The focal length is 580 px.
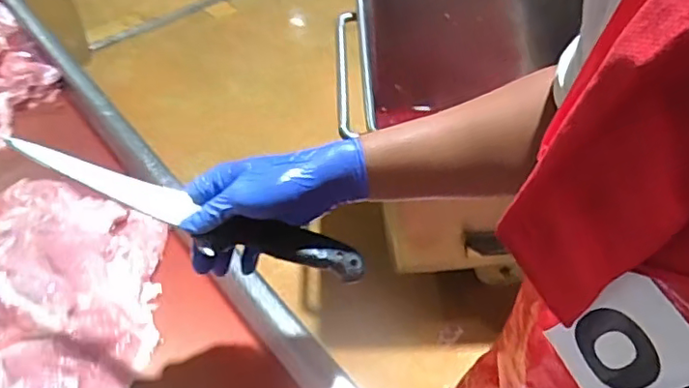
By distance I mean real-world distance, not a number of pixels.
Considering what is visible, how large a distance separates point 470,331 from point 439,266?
0.241m

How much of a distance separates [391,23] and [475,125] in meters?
1.264

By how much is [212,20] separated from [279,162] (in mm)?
2256

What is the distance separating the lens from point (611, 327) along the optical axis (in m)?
0.228

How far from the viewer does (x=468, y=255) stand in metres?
1.421

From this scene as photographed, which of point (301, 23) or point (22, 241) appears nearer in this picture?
point (22, 241)

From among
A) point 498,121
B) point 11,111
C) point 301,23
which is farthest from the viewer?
point 301,23

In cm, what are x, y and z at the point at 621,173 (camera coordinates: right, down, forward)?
(8.9, -0.6, 18.5)

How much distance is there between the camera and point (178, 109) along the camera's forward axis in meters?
2.067

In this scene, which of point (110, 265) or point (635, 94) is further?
point (110, 265)

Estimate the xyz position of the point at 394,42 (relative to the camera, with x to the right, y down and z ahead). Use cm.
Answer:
(14.5, -43.6, 167.9)

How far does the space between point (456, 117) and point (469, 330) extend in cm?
119.9

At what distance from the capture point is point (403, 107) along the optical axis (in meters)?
1.848

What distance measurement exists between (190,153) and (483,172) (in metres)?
1.673

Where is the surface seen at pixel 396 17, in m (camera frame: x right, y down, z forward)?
(0.147, -0.493, 1.638)

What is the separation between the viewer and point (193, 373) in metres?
0.616

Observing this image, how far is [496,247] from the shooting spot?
1.383 metres

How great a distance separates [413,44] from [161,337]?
127.8cm

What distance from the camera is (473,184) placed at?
18.39 inches

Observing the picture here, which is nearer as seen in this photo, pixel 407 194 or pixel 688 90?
pixel 688 90

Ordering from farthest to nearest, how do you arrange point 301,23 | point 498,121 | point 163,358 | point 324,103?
point 301,23 → point 324,103 → point 163,358 → point 498,121

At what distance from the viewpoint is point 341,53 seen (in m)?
1.493

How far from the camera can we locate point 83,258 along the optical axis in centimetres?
64.7
